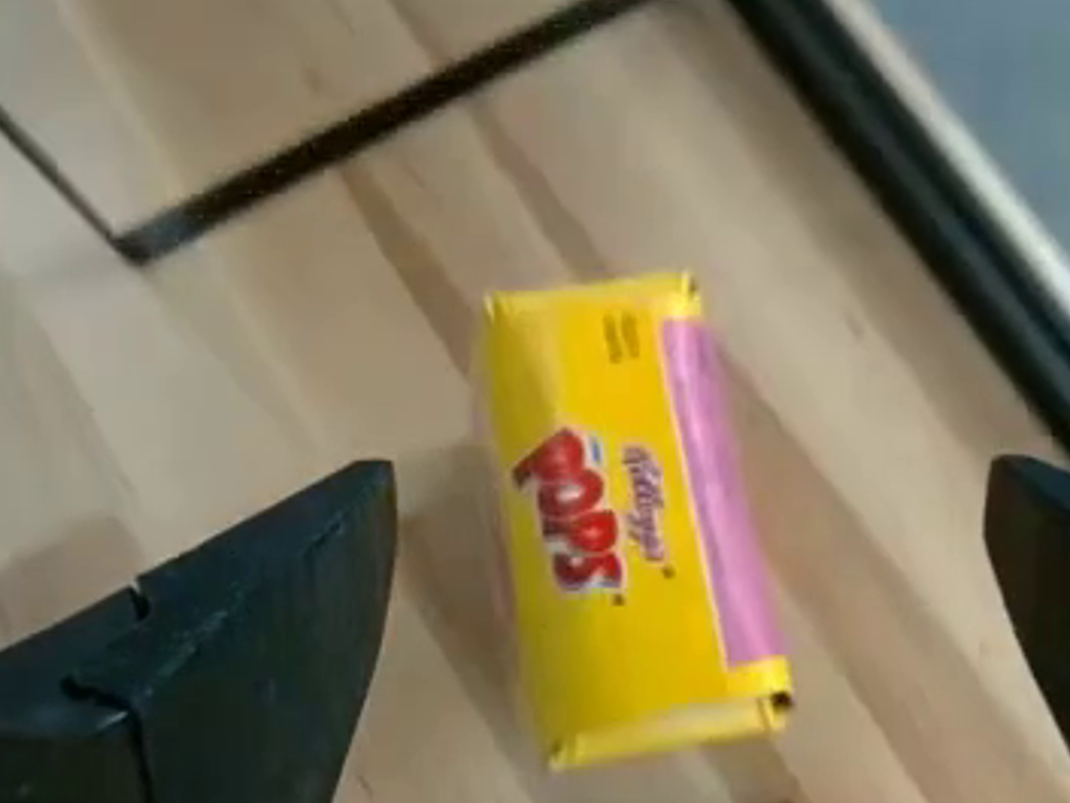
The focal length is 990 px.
Measured end to end, the yellow cereal box is approximately 7.3 cm.
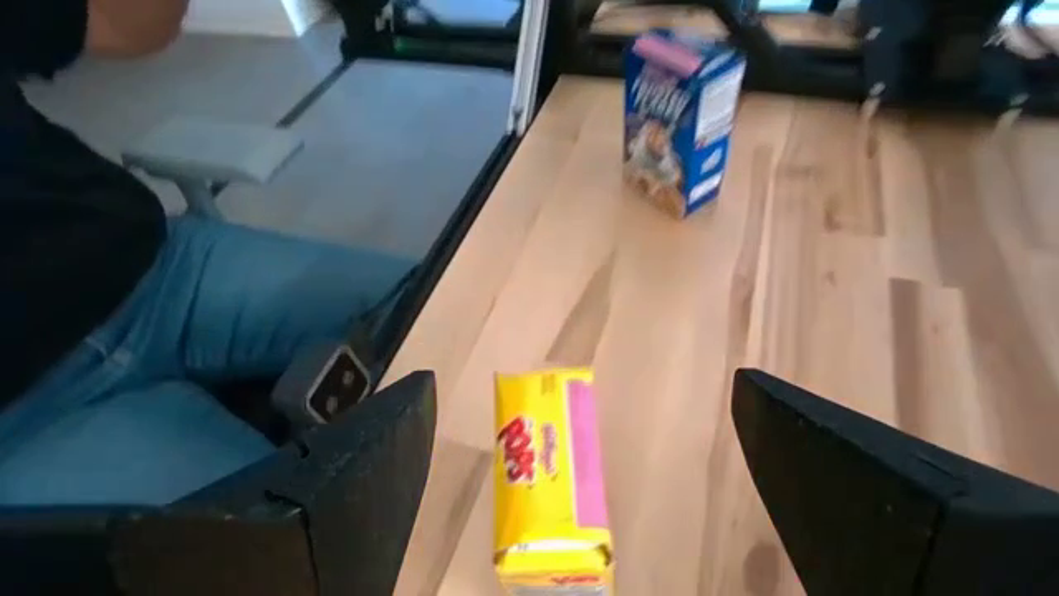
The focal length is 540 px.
Measured end to end, the blue cereal box is approximately 12.9 cm.
